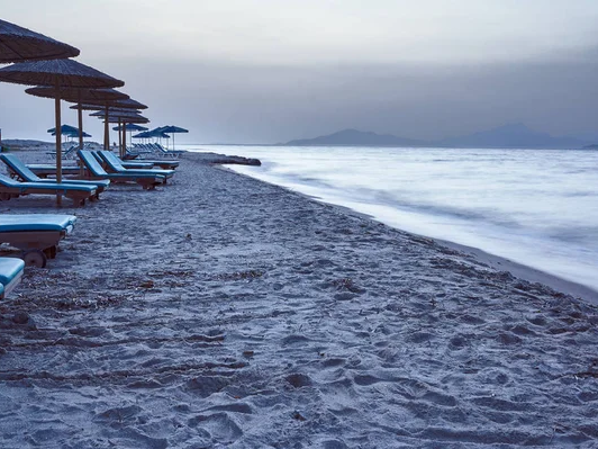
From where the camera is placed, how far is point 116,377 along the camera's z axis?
8.78 ft

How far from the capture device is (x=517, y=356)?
10.1 ft

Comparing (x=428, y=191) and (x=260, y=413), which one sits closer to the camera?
(x=260, y=413)

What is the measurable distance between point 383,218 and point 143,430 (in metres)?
9.51

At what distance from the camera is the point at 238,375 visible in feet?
8.98

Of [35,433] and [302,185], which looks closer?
[35,433]

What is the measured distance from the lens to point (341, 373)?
278 cm

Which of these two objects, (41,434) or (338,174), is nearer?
(41,434)

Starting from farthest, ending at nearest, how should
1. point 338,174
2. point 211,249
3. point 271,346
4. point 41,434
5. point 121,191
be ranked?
point 338,174 > point 121,191 > point 211,249 > point 271,346 > point 41,434

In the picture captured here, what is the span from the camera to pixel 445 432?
7.40 feet

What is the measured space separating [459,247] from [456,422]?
5921 mm

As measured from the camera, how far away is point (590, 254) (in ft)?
27.2

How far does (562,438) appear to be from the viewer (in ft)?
7.30

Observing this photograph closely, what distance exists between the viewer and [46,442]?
2080 mm

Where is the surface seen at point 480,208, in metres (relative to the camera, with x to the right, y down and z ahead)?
(4.78, -0.41, 14.41)

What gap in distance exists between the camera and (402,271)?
503 cm

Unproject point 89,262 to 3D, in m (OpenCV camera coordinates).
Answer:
(-1.94, 0.35, 5.02)

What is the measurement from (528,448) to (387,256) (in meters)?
3.62

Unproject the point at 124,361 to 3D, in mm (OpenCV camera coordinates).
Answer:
(-920, 722, 2862)

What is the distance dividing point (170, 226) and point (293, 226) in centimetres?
166

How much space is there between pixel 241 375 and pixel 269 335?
1.85 ft

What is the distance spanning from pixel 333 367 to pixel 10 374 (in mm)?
1608

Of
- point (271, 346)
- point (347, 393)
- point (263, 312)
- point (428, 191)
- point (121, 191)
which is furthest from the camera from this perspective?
point (428, 191)
